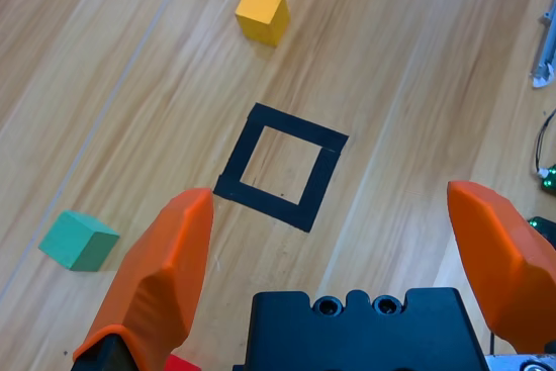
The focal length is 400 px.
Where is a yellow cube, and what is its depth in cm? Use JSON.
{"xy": [263, 11], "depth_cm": 38.8}
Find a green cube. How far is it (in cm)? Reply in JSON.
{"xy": [79, 242], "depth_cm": 34.9}
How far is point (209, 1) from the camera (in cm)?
44.8
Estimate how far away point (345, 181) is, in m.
0.379
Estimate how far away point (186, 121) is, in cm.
41.3
